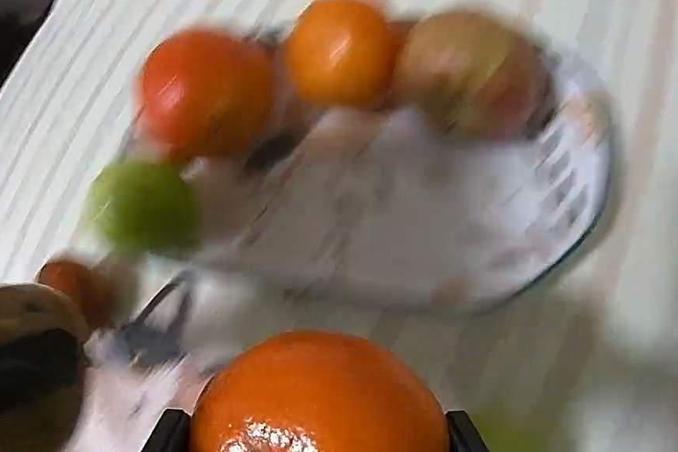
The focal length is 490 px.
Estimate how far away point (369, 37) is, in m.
0.19
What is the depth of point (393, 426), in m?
0.09
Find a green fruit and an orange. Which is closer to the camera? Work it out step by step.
Green fruit: pixel (141, 206), depth ≈ 21.7 cm
Orange: pixel (319, 442), depth ≈ 8.7 cm
Comparison: 8.7 < 21.7
Answer: orange
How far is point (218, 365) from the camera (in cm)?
25.3
